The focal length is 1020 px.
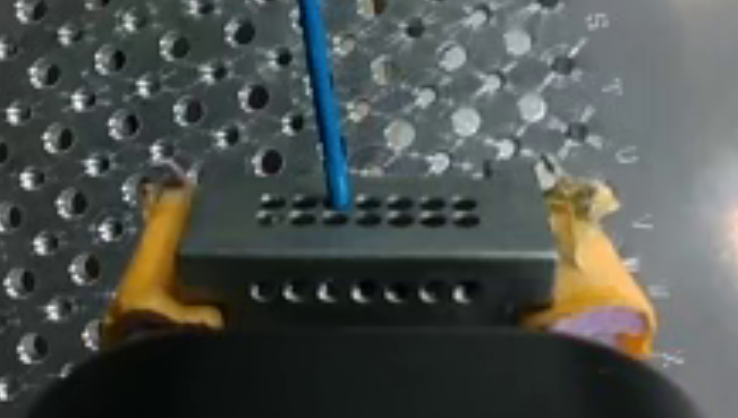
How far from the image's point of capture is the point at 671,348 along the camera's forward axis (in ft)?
0.971

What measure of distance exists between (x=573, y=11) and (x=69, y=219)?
161 mm

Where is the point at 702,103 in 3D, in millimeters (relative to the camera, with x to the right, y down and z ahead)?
(96, -31, 294)

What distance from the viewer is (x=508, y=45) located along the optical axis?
0.297m

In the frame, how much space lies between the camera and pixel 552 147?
296 millimetres

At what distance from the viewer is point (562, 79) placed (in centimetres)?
29.6

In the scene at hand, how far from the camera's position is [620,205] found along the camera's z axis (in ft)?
0.979

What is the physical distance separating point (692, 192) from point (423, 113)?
0.081 meters

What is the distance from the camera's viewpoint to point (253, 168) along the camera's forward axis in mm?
301

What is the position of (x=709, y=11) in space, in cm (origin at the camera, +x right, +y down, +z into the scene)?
(9.8, -5.7, 29.4)

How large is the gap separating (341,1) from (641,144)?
0.318ft

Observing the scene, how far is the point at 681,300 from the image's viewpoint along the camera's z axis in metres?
0.296

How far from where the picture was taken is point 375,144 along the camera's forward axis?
0.981ft
